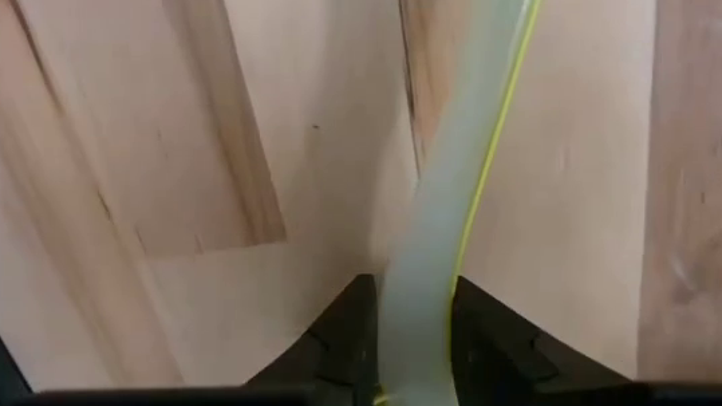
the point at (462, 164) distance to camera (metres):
0.10
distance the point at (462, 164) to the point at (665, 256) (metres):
0.06
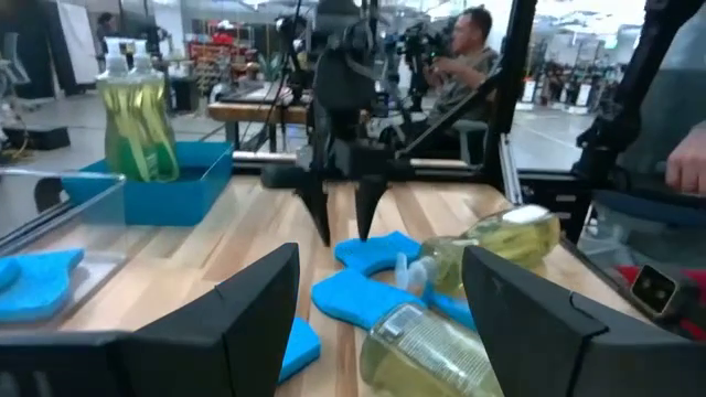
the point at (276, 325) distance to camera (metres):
0.08
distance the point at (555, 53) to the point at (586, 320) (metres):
4.41
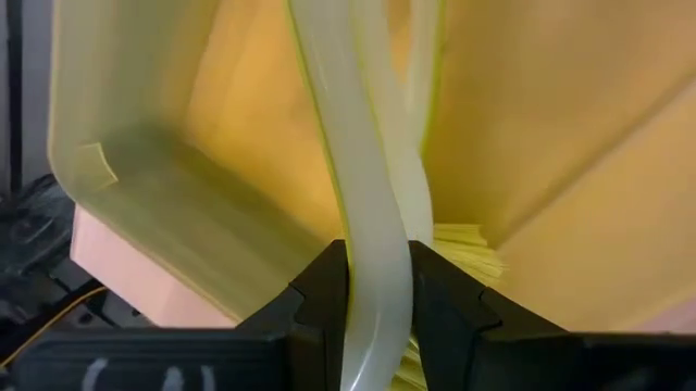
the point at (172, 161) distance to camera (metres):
0.19
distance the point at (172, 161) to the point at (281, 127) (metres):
0.07
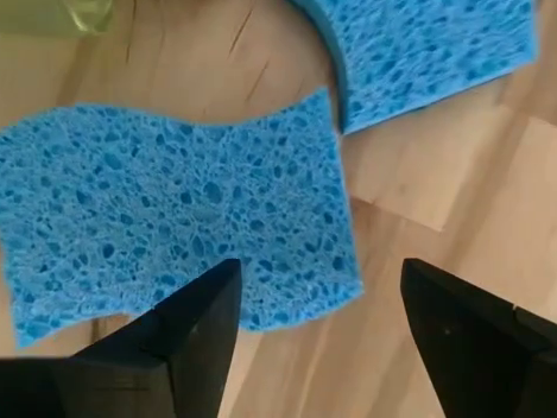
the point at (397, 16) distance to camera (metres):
0.11
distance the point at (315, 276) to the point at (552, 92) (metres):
0.11
